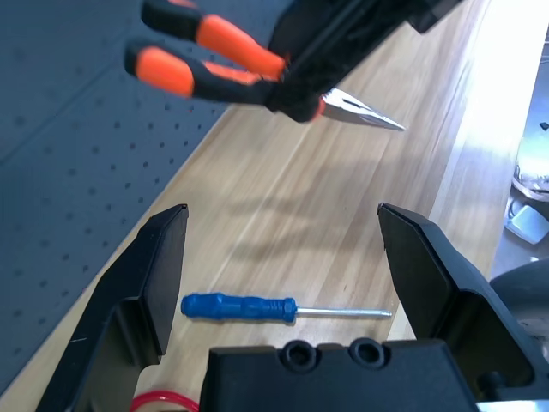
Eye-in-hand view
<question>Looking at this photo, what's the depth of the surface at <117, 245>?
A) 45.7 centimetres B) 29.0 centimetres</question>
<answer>B)</answer>
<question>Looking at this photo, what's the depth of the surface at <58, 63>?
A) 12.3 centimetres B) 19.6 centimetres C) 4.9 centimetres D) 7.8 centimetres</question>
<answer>B)</answer>
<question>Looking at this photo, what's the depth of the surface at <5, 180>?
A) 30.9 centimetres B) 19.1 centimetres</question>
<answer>B)</answer>
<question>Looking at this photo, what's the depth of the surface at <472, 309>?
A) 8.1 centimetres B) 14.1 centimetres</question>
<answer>A)</answer>
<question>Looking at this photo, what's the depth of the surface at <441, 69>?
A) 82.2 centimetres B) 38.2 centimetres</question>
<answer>B)</answer>
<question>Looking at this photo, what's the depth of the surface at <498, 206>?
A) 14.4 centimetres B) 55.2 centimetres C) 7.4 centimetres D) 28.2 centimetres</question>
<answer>D)</answer>
